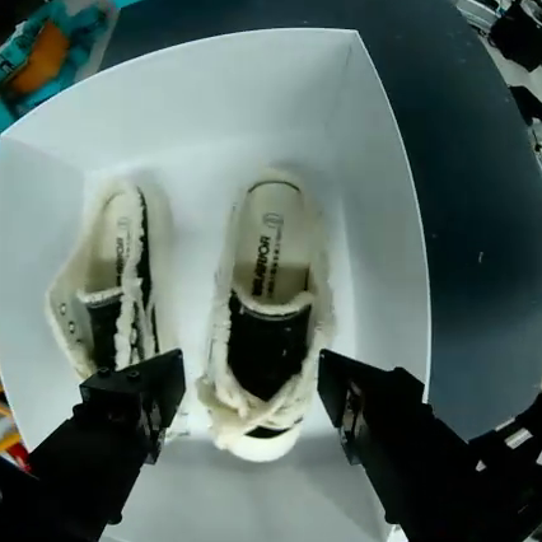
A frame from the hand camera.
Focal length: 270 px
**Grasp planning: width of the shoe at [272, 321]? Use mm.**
79

